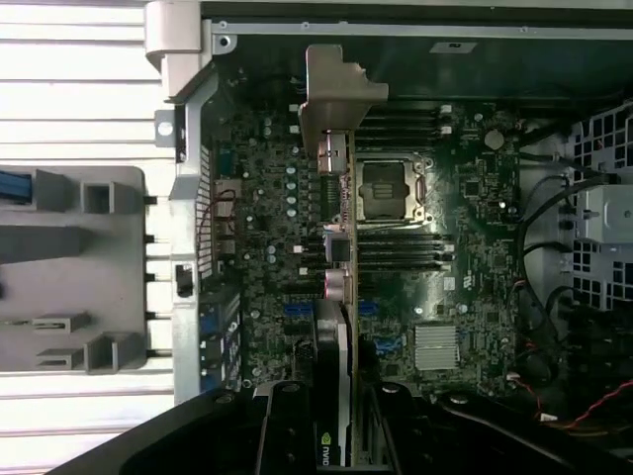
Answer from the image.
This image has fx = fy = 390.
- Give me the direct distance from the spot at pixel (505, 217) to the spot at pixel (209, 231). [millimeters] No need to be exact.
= 295
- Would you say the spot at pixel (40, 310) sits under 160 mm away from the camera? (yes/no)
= no
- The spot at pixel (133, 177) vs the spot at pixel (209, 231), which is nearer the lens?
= spot at pixel (209, 231)
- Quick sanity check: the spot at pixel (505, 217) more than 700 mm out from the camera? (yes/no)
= no
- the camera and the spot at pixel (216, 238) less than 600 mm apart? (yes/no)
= yes
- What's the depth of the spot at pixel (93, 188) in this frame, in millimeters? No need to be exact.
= 362
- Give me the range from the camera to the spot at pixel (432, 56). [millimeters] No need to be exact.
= 293
